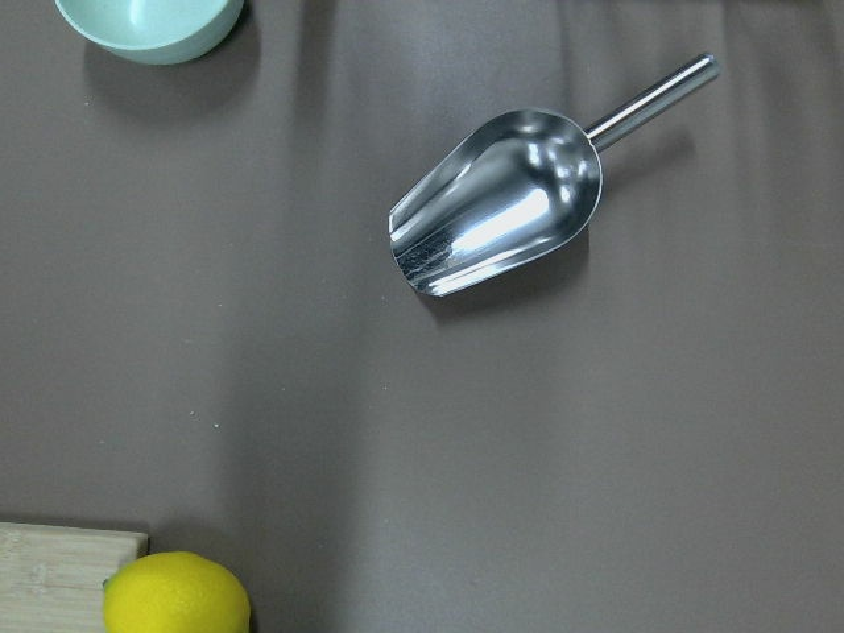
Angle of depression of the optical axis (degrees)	81 degrees
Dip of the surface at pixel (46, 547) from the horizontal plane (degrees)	1 degree
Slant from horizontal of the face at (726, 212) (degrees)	0 degrees
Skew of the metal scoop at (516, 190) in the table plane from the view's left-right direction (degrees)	25 degrees
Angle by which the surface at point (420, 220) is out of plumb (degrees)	75 degrees
